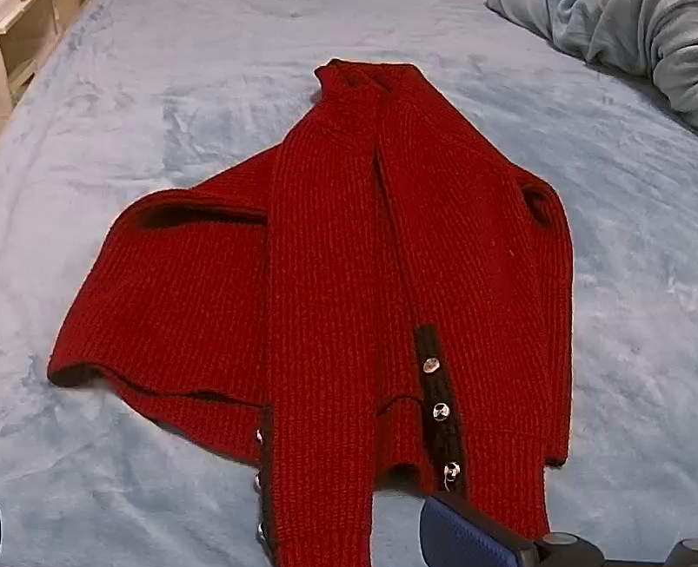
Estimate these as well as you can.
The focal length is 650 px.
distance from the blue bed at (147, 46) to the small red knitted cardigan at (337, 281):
0.667 meters
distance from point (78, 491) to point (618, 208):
0.643 meters
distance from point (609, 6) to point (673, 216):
0.473 meters
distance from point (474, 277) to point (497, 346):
0.078 meters
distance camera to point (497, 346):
0.495 meters
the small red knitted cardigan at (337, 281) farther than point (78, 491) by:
0.148 meters
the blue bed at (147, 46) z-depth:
0.976 meters
